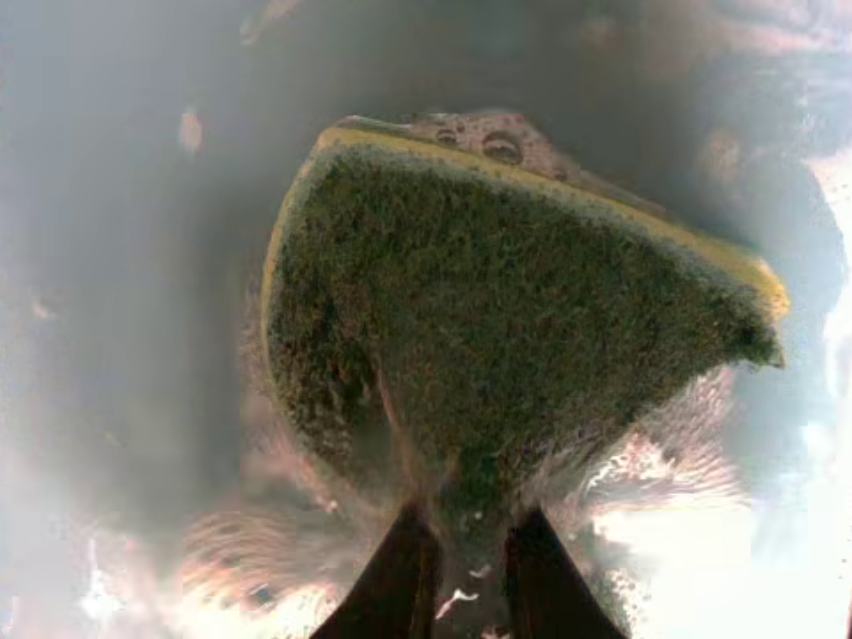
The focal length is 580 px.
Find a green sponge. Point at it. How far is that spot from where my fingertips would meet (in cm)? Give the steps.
Where the fingertips would meet: at (464, 524), depth ≈ 9.5 cm
Green sponge: at (496, 309), depth ≈ 8.8 cm
Ahead = object depth − fingertip depth = 8.8 − 9.5 = -0.7 cm
Right of the fingertips ≈ 0.5 cm
Down from the fingertips ≈ -3.5 cm
Distance = √(ahead² + right² + down²) = √((-0.7)² + 0.5² + (-3.5)²) = 3.6 cm
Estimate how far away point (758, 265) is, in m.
0.101
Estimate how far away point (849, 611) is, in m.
0.114
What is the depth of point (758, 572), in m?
0.111
